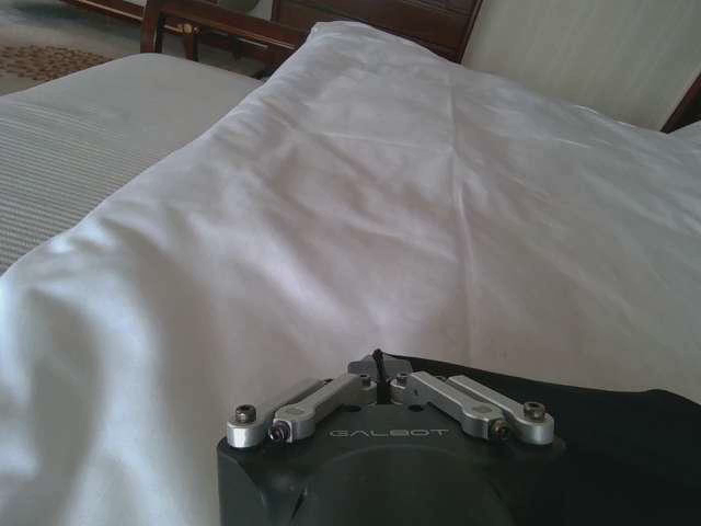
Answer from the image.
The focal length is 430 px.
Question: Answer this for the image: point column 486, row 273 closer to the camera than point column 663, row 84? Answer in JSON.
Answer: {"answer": true}

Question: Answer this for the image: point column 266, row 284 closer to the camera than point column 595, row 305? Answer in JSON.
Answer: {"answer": true}

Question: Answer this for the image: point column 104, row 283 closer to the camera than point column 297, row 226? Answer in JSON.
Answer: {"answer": true}

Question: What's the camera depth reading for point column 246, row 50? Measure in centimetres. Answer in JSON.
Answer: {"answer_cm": 299.3}

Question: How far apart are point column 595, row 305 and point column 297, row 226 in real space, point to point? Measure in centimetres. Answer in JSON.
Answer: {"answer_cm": 25.7}

